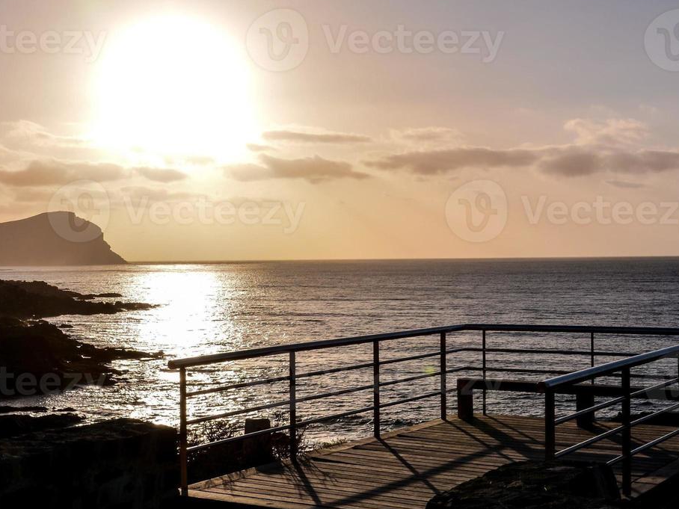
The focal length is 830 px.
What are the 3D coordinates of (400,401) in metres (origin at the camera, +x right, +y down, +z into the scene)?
(0.72, 1.74, 9.88)

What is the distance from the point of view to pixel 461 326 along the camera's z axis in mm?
10663

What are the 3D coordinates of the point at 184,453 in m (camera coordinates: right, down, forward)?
(-1.23, 1.58, 6.60)

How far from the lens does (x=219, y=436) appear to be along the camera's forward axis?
70.9 ft

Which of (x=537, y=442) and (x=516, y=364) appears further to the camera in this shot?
(x=516, y=364)

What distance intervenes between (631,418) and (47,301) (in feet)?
257

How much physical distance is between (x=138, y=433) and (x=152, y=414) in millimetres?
26199

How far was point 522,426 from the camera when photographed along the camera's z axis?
10.1 metres

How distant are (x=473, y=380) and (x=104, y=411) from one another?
24.3m

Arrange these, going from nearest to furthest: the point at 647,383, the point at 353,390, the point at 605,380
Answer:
the point at 353,390 < the point at 605,380 < the point at 647,383

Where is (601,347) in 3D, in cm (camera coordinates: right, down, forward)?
(1696, 605, 5410)

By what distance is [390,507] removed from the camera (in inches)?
249

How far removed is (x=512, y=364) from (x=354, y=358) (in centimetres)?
791

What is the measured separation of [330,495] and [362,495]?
0.85ft

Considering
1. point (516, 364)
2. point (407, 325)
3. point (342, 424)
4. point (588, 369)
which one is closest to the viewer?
point (588, 369)

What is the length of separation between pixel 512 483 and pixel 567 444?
5.54m

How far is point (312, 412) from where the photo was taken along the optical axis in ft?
96.0

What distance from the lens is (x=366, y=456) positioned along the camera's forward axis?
8398 millimetres

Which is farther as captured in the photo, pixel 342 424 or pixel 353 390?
pixel 342 424

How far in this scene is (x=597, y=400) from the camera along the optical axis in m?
24.8

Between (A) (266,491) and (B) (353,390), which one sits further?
(B) (353,390)

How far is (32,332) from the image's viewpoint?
4413 cm

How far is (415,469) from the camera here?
25.5 feet
